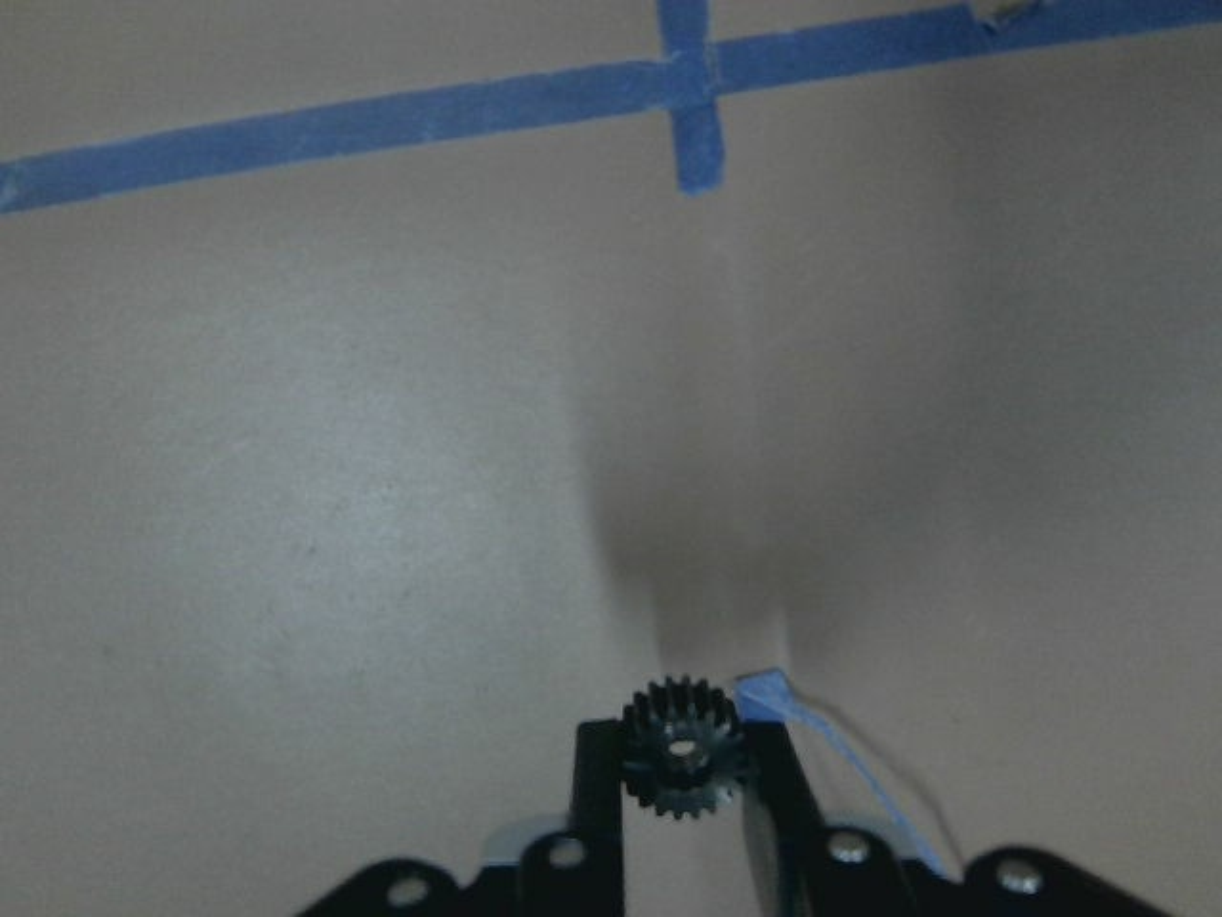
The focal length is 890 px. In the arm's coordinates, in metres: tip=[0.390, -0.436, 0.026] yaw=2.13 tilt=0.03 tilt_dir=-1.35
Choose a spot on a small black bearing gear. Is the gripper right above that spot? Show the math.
Small black bearing gear: pixel (684, 749)
Spot straight below the gripper: (680, 778)
Offset right in the picture ~ 0.000 m
Offset up in the picture ~ 0.008 m
Picture right, in the arm's axes = (cos(yaw), sin(yaw)) = (cos(2.13), sin(2.13)) = (-0.531, 0.848)
Picture up, in the arm's axes = (-sin(yaw), cos(yaw)) = (-0.848, -0.531)
Move = offset right * picture right + offset up * picture up = 0.000 * (-0.531, 0.848) + 0.008 * (-0.848, -0.531) = (-0.007, -0.004) m
Target = tip + move = (0.390, -0.436) + (-0.007, -0.004) = (0.383, -0.440) m
Length of the move = sqrt((-0.007)**2 + (-0.004)**2) = 0.008 m
Lined up (within 0.02 m)? 0.008 < 0.02, so yes
